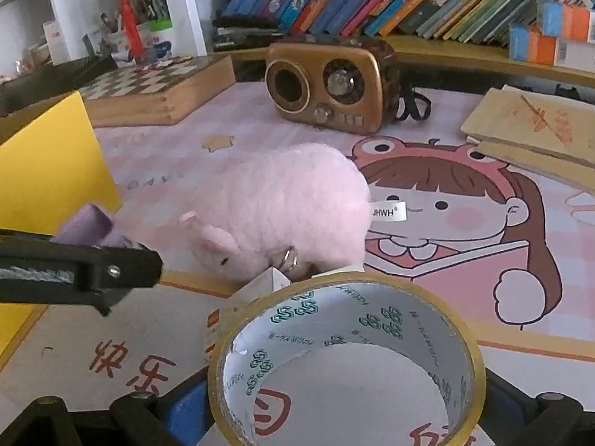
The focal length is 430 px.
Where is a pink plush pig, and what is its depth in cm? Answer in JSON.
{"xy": [302, 199], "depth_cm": 21.7}
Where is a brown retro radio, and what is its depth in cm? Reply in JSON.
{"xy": [333, 83], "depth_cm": 36.3}
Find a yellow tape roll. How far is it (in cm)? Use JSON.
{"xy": [339, 307], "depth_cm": 14.8}
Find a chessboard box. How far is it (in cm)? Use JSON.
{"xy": [168, 106], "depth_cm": 45.5}
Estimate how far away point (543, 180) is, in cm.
32.1
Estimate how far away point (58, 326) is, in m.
0.251
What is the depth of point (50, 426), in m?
0.068
